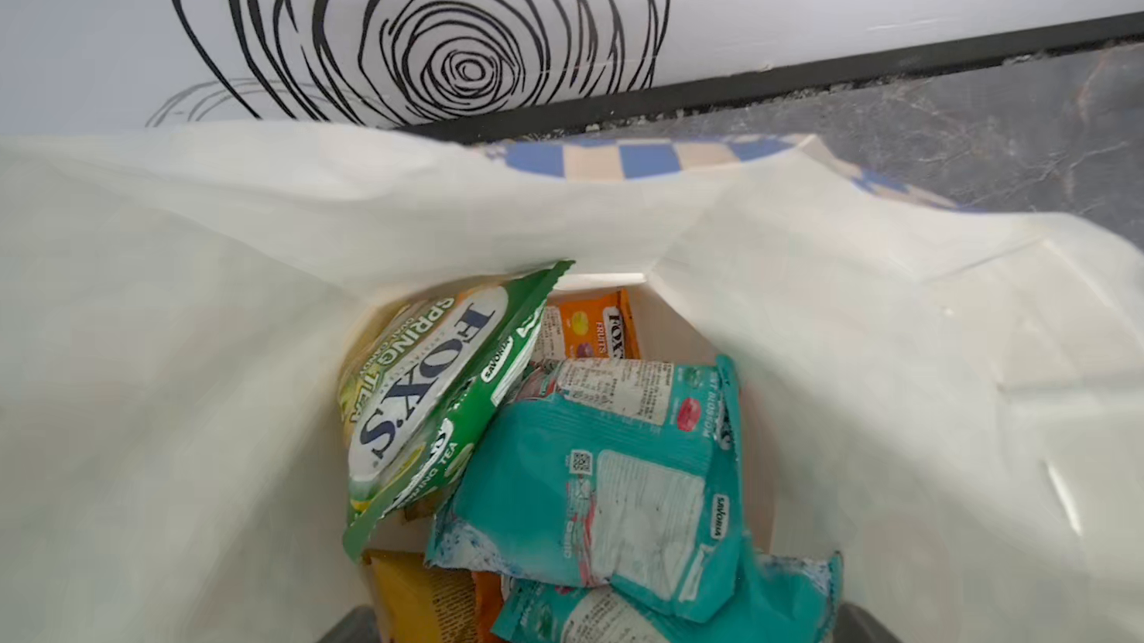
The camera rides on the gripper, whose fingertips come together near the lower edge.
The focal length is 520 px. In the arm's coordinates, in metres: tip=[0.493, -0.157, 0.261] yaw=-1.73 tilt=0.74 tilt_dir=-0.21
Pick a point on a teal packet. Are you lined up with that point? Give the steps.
Teal packet: pixel (597, 494)
Spot straight below the gripper: (590, 541)
Offset right in the image ≈ 0.003 m
Offset up in the image ≈ 0.020 m
Image right, in the arm's axes = (cos(yaw), sin(yaw)) = (cos(-1.73), sin(-1.73)) = (-0.159, -0.987)
Image up, in the arm's axes = (-sin(yaw), cos(yaw)) = (0.987, -0.159)
Move = offset right × image right + offset up × image up = 0.003 × (-0.159, -0.987) + 0.020 × (0.987, -0.159) = (0.019, -0.006) m
New position = tip + move = (0.493, -0.157) + (0.019, -0.006) = (0.512, -0.163) m
Length of the move = √(0.019² + (-0.006)²) = 0.01992 m
Lined up (within 0.02 m)? 0.01992 < 0.02, so yes
